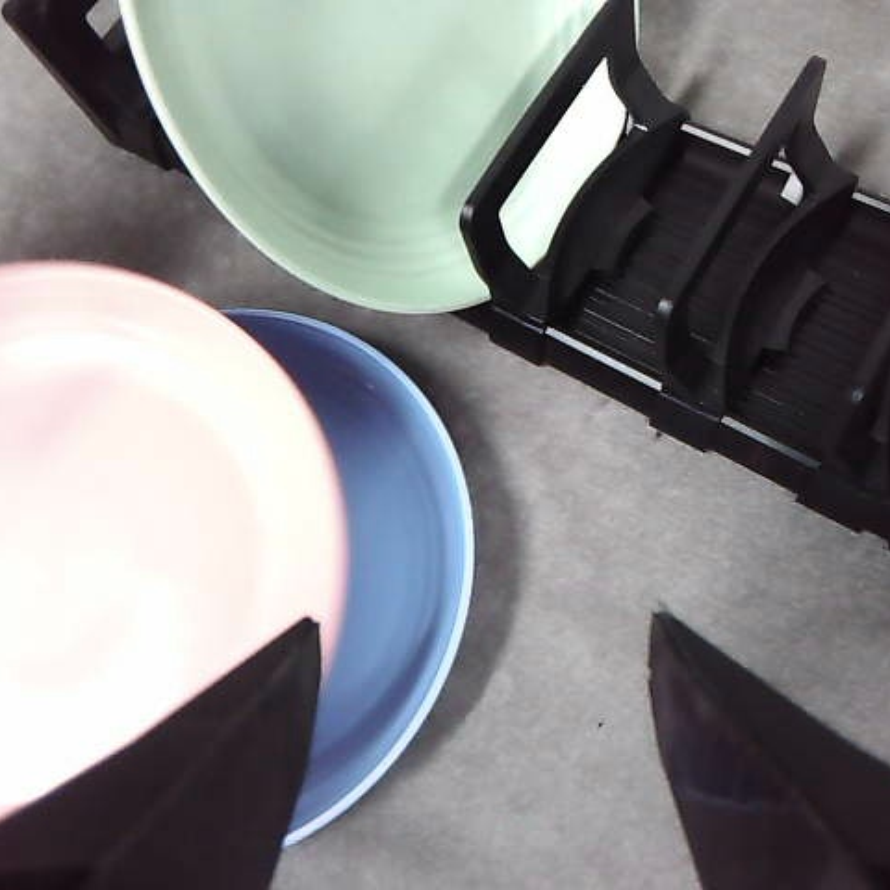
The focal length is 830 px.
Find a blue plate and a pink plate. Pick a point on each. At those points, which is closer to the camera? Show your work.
Blue plate: at (410, 514), depth ≈ 31.0 cm
Pink plate: at (108, 499), depth ≈ 27.1 cm
Compare the depths: 27.1 < 31.0
Answer: pink plate
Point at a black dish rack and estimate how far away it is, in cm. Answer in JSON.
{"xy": [826, 334], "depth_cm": 31.1}
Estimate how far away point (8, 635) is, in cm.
26.4
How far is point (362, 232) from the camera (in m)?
0.296
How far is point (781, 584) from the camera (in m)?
0.290
